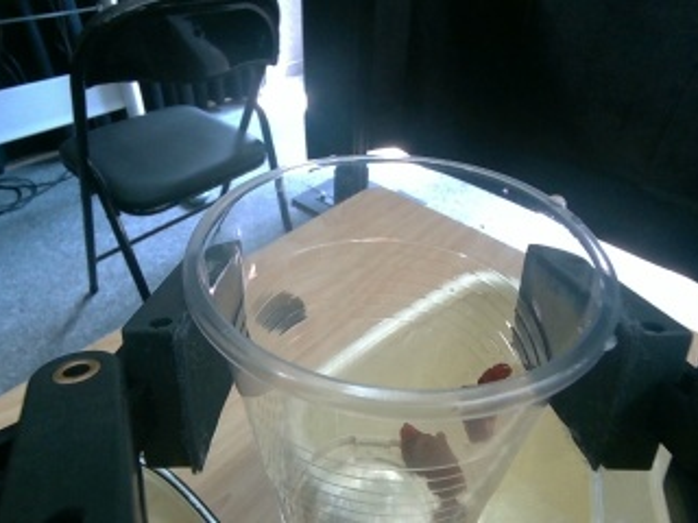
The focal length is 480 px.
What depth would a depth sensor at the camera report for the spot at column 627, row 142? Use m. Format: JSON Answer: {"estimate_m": 1.21}
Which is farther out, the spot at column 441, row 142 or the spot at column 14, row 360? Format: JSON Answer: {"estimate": "spot at column 441, row 142"}
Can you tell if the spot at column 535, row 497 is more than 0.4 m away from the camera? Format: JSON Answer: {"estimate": false}
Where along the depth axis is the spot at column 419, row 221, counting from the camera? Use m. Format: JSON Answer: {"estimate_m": 0.13}
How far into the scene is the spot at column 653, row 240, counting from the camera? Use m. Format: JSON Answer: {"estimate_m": 1.27}
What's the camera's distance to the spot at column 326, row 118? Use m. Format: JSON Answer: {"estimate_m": 1.53}
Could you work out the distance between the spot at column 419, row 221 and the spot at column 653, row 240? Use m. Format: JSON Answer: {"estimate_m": 1.38}
